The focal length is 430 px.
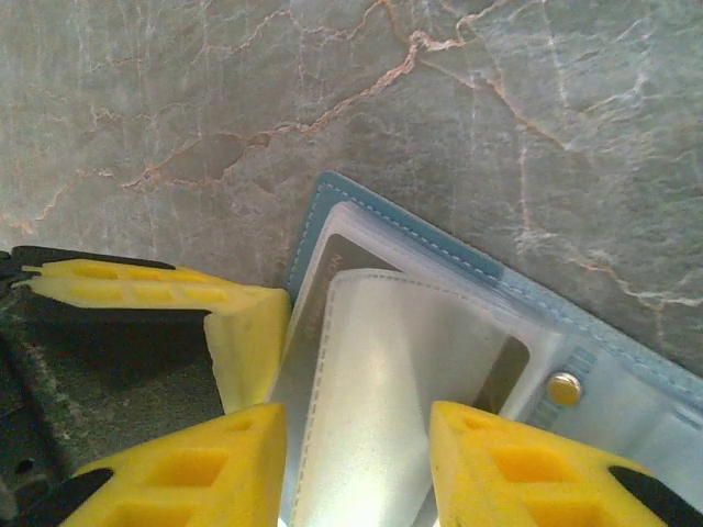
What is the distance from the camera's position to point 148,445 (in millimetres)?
72

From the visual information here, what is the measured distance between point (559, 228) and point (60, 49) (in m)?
0.255

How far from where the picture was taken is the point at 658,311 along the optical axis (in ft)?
0.261

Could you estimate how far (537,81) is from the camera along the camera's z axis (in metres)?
0.088

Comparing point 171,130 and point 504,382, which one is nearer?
point 504,382

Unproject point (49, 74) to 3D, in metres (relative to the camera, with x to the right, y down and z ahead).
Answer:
(-0.164, -0.100, 0.229)

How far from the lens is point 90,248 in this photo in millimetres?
218

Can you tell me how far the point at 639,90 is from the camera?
0.257 ft

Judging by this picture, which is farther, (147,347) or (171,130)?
(171,130)

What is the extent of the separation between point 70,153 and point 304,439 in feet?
0.657

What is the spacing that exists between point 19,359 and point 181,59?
12.6 centimetres

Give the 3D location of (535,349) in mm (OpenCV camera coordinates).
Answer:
(37, 18, 87)

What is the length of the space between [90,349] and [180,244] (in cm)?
9.6

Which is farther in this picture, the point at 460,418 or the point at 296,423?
the point at 296,423

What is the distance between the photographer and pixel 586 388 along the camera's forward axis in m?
0.083

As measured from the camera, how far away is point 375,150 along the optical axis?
0.371ft

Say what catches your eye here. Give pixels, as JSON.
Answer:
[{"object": "raised clear sleeve", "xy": [395, 373]}]

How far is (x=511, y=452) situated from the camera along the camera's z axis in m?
0.071
